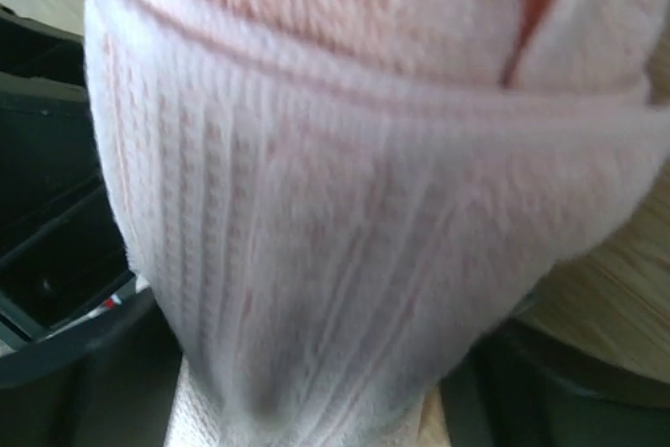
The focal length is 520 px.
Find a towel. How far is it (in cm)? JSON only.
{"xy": [369, 116], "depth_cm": 7.3}
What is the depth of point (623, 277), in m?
0.109
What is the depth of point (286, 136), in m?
0.075
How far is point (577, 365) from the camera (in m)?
0.084
